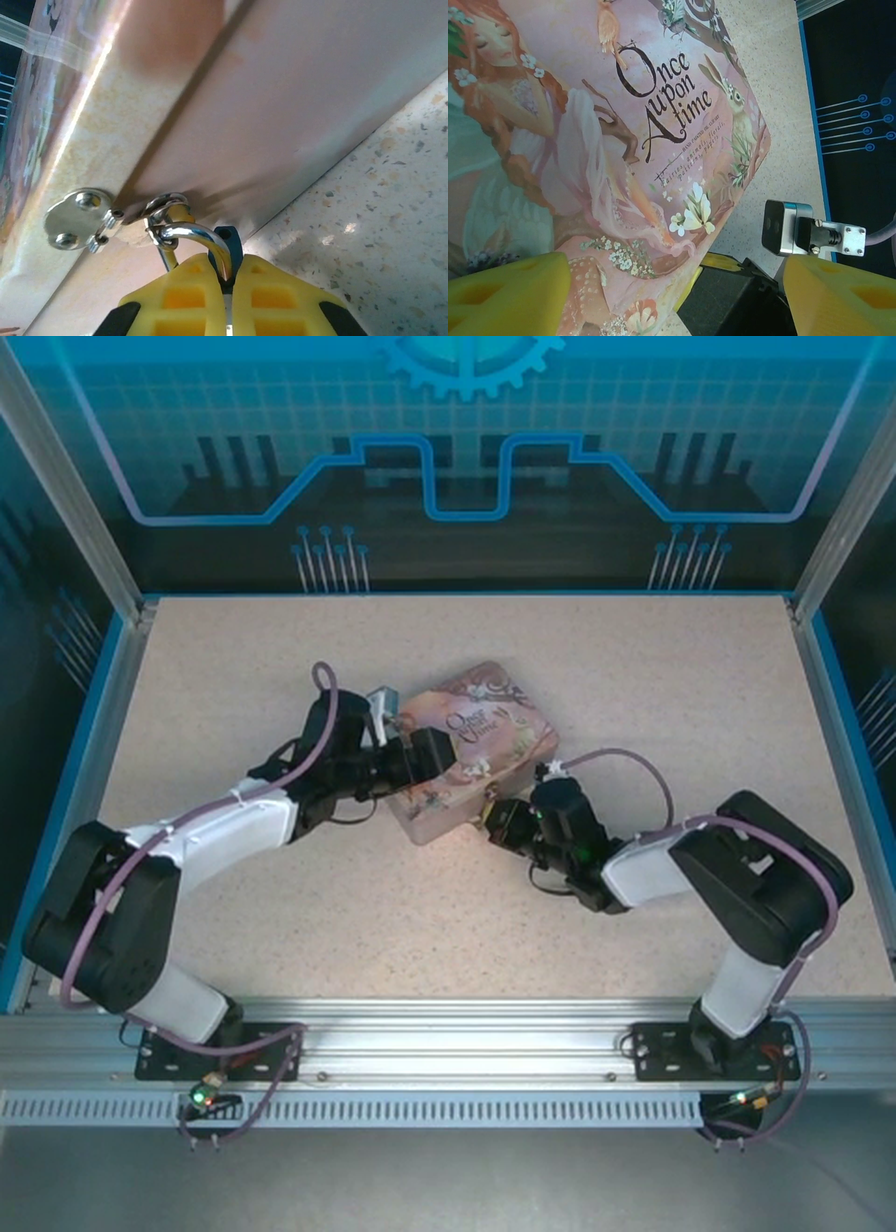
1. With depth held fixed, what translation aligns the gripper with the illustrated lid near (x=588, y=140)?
left: 3.8 centimeters, up: 3.0 centimeters
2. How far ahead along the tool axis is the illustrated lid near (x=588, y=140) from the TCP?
4.2 centimeters
